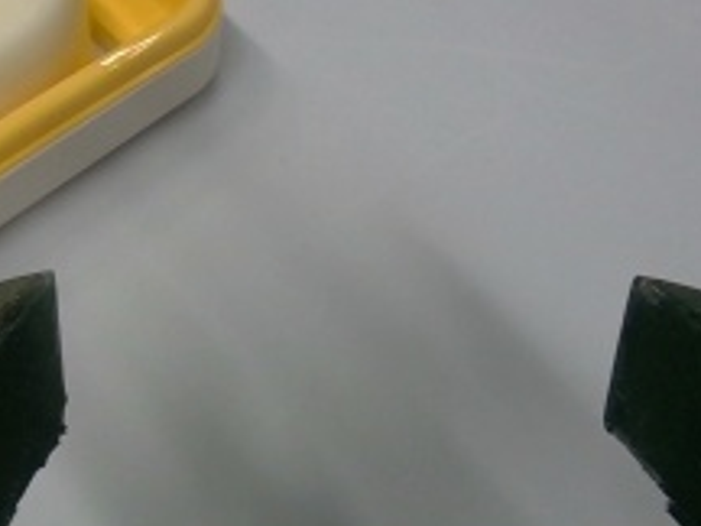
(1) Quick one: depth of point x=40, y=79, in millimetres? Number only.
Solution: 164
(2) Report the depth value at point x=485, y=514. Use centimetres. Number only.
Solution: 17.9
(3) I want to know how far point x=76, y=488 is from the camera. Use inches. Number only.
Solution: 6.4
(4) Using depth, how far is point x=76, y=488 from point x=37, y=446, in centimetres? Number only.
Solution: 9.3
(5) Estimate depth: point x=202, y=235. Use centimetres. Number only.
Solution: 19.7
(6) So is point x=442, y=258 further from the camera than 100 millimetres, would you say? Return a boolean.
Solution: True
